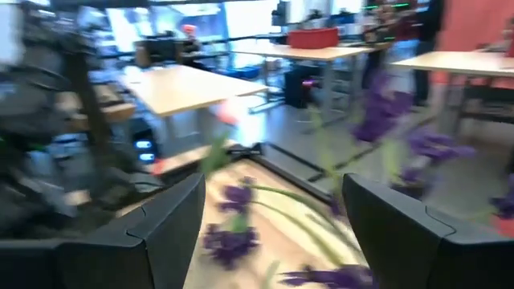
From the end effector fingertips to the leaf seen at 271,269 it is 41.6 cm.
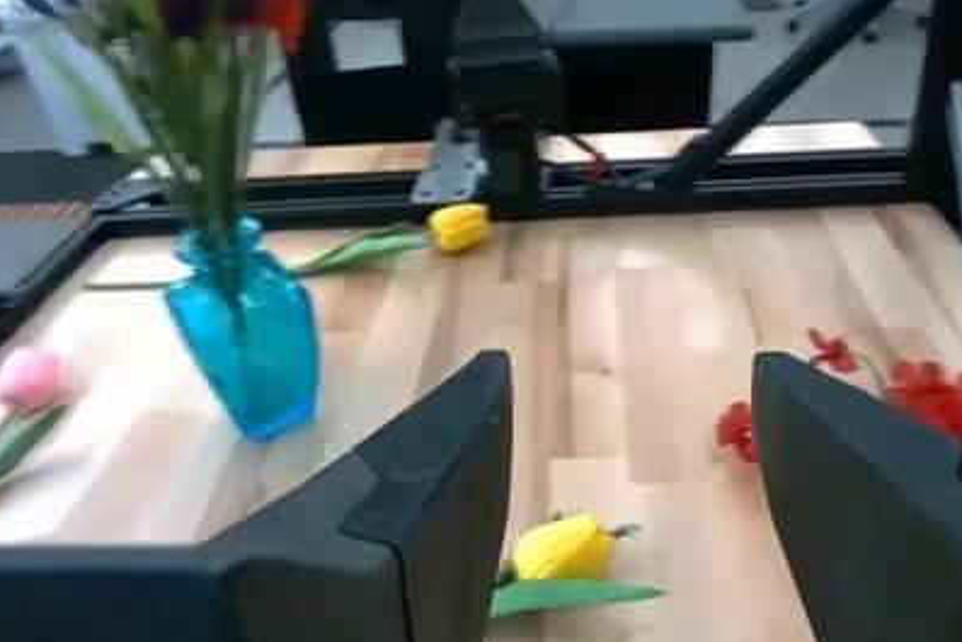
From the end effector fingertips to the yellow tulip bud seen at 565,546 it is 27.6 cm.
